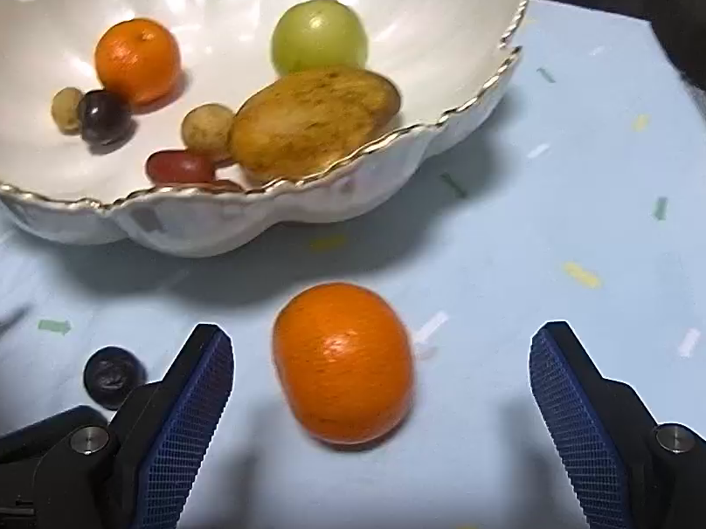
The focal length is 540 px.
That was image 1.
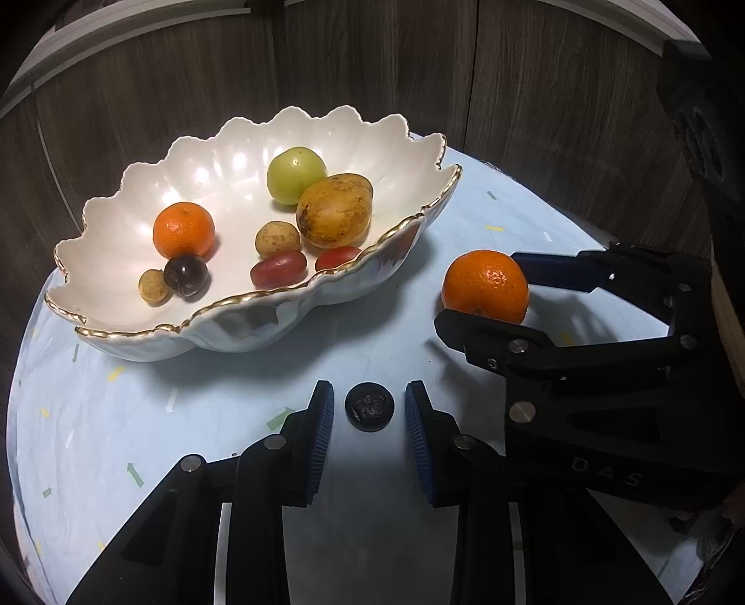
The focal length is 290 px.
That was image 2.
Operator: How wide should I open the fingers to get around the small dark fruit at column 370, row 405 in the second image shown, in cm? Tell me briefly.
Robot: About 2.1 cm, judging by the image.
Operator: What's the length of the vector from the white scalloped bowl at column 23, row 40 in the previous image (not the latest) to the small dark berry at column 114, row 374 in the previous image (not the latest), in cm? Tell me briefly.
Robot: Somewhere around 20.7 cm.
